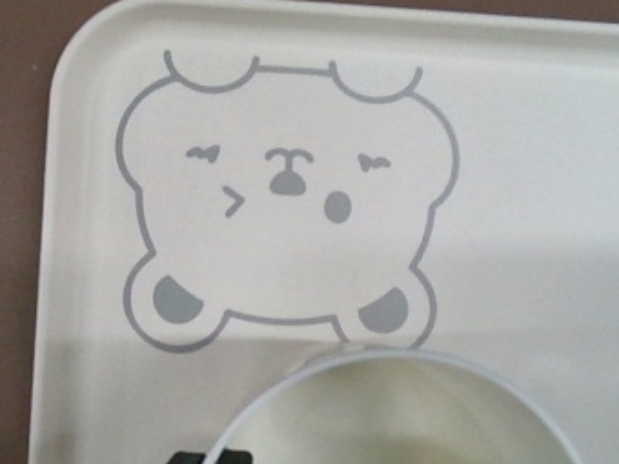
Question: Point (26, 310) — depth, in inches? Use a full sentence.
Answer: In this image, the depth of point (26, 310) is roughly 8.1 inches.

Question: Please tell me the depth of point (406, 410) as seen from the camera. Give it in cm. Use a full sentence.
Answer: The camera is separated from point (406, 410) by 20.8 centimeters.

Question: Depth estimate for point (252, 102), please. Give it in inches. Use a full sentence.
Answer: The estimated depth of point (252, 102) from the camera is 8.4 inches.

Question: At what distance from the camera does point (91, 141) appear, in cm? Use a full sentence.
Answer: The range from the camera to point (91, 141) is 20.7 centimeters.

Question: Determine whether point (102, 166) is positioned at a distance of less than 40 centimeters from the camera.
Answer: yes

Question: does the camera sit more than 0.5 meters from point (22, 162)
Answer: no

